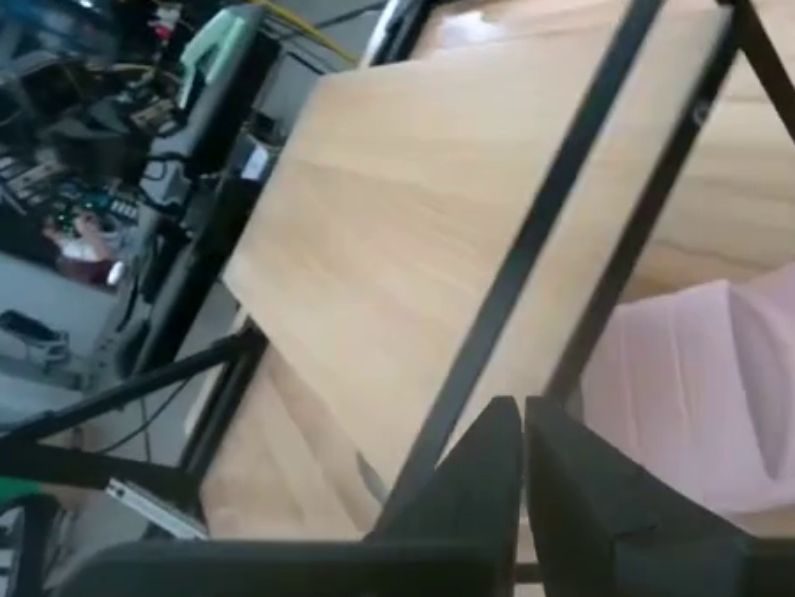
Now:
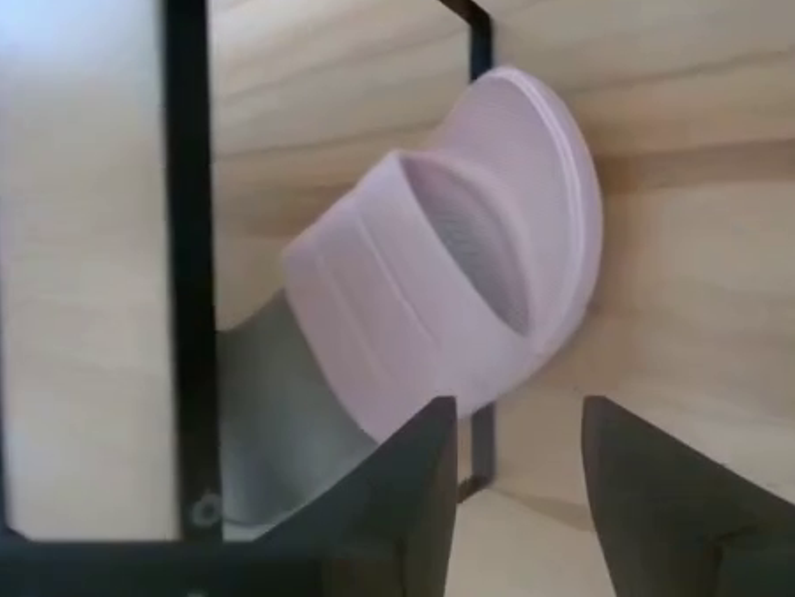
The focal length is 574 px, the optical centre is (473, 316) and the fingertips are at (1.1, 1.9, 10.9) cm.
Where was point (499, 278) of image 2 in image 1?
[769, 422]
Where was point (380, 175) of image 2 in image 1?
[705, 294]
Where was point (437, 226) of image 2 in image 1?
[738, 358]
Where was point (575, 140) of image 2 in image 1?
out of view
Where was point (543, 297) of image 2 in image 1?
out of view
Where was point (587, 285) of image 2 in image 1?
out of view
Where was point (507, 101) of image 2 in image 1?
out of view
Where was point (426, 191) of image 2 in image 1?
[739, 326]
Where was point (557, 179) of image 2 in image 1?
out of view
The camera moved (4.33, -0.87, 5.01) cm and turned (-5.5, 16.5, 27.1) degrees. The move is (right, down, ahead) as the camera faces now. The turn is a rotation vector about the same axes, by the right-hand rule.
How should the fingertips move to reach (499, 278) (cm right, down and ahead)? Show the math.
Same point in image 1: (769, 422)
Lens distortion: small
Corrected for the turn = (769, 422) rotated by (5.5, -16.5, -27.1) degrees = (588, 265)
Shift in x = 588 - 499 = 89 px
Pixels from centre = 588 - 473 = 115 px
Depth = (focal length · move right - pixels from centre · move ahead) / shift = (574 · 4.33 - 115 · 5.01) / 89 = (2485.42 - 576.15) / 89 = 1909.27 / 89 = 21.5 cm
Right of the camera = (x - centre x) · depth / focal length = (499 - 473) · 21.5 / 574 = 1.0 cm
Down from the camera = (y - centre y) · depth / focal length = (278 - 316) · 21.5 / 574 = -1.4 cm
From the fingertips = (right, down, depth) - fingertips = (1.0, -1.4, 21.5) - (1.1, 1.9, 10.9) = (-0.1, -3.3, 10.6) cm
Would closing now pinch that exact spot? no
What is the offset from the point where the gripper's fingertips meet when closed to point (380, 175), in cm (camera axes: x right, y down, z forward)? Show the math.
Same point in image 1: (705, 294)
Lens distortion: small
Corrected for the turn = (705, 294) rotated by (5.5, -16.5, -27.1) degrees = (490, 182)
Shift in x = 490 - 380 = 110 px
Pixels from centre = 490 - 473 = 17 px
Depth = (focal length · move right - pixels from centre · move ahead) / shift = (574 · 4.33 - 17 · 5.01) / 110 = (2485.42 - 85.17) / 110 = 2400.25 / 110 = 21.8 cm
Right of the camera = (x - centre x) · depth / focal length = (380 - 473) · 21.8 / 574 = -3.5 cm
Down from the camera = (y - centre y) · depth / focal length = (175 - 316) · 21.8 / 574 = -5.4 cm
From the fingertips = (right, down, depth) - fingertips = (-3.5, -5.4, 21.8) - (1.1, 1.9, 10.9) = (-4.6, -7.3, 10.9) cm
Would closing now pinch that exact spot? no
